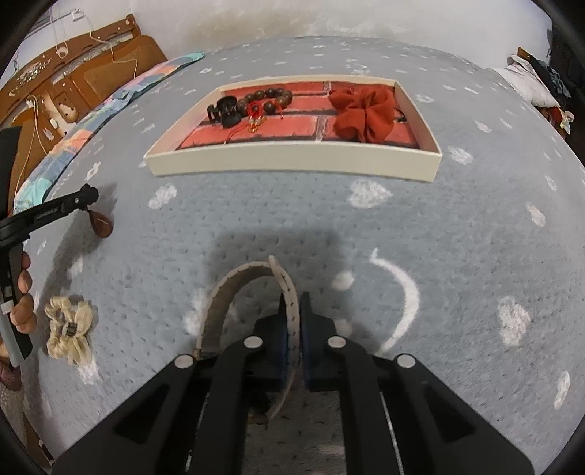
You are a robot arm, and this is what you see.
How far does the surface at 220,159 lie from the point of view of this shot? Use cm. Estimated at 21.3 centimeters.
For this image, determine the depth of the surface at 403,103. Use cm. Depth: 25.9 centimeters.
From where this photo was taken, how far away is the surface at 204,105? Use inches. The camera is 12.7 inches from the surface at 204,105.
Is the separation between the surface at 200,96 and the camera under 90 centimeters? yes
